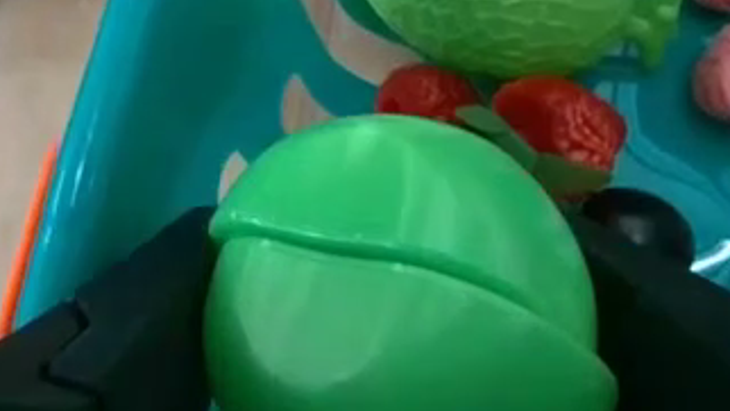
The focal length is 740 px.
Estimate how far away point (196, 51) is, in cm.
13.2
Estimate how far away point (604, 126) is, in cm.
17.6
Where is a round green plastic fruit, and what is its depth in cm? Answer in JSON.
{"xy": [413, 387], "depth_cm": 7.3}
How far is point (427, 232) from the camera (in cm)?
7.8
